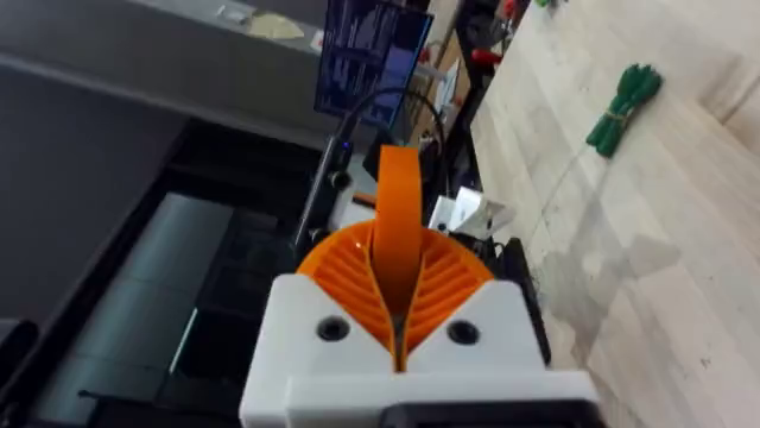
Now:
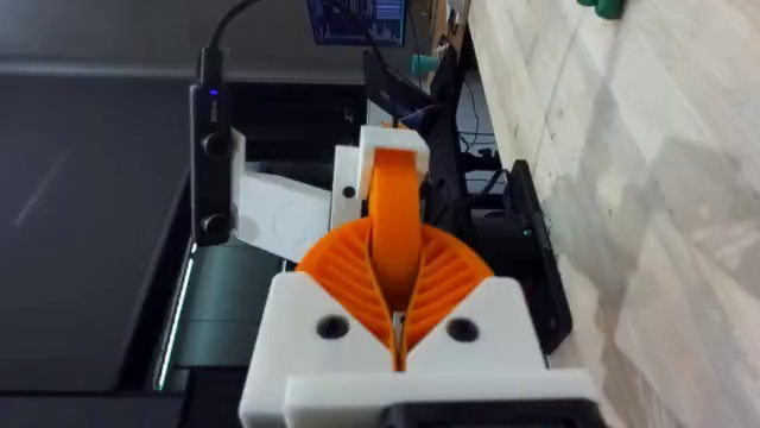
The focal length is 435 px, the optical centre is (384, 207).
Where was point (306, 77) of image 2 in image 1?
[281, 133]
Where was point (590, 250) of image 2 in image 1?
[572, 304]
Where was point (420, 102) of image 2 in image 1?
hidden
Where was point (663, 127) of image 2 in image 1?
[635, 227]
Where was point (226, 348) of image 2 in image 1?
[133, 387]
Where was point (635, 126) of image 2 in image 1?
[616, 225]
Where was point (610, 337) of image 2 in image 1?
[584, 363]
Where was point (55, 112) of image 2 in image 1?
[13, 105]
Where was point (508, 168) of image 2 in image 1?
[504, 242]
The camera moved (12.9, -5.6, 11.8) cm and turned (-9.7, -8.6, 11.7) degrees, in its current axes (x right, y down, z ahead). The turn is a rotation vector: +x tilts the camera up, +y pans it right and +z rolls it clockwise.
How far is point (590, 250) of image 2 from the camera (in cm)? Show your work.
Match in image 1: (572, 304)
Lens distortion: small
Corrected for the turn = (572, 304) rotated by (9.7, 8.6, -11.7) degrees = (661, 185)
Parallax in x = 661 - 590 = 71 px
Pixels from centre = 661 - 384 = 277 px
Depth = (focal length × move right - pixels from centre × move ahead) / parallax = (435 × 12.9 - 277 × 11.8) / 71 = (5611.5 - 3268.6) / 71 = 2342.9 / 71 = 33.0 cm
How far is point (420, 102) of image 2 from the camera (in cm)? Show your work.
Match in image 1: hidden, so can't triangulate
Depth ≈ 103.4 cm
